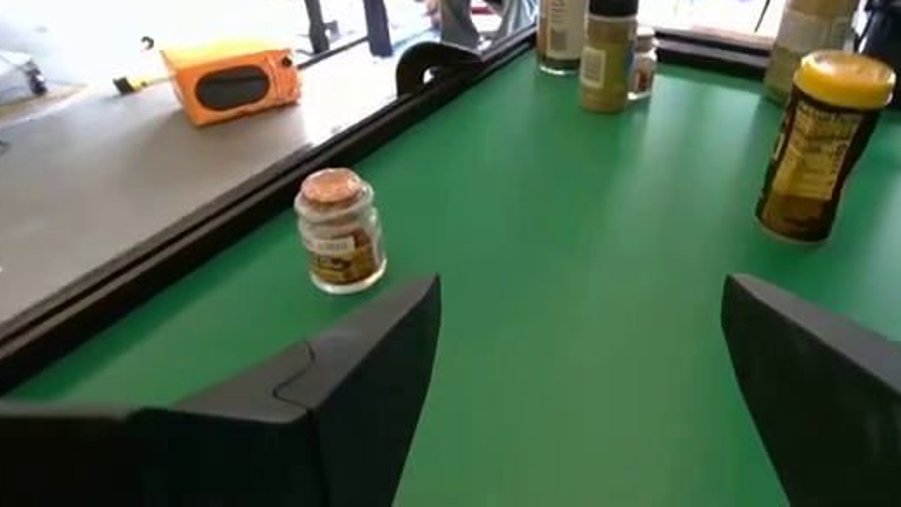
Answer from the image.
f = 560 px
If rows were numbered upward starting from the bottom edge, which of the small spice jar near column 338, row 224 or the yellow-lidded spice jar near column 844, row 82 would be in a higher-numbered row?

The yellow-lidded spice jar

Pulling a blind down over this picture from the top, which disappears first: the yellow-lidded spice jar near column 844, row 82 or the small spice jar near column 338, row 224?

The yellow-lidded spice jar

If a box is put right beside the small spice jar near column 338, row 224 on its right-hand side in the picture, is it horizontally closer to the yellow-lidded spice jar near column 844, row 82 than the small spice jar near column 338, row 224 is?

Yes

If a laser pointer held at the small spice jar near column 338, row 224 put its dot on the yellow-lidded spice jar near column 844, row 82, in which direction across the image was it shining, left or right?

Right

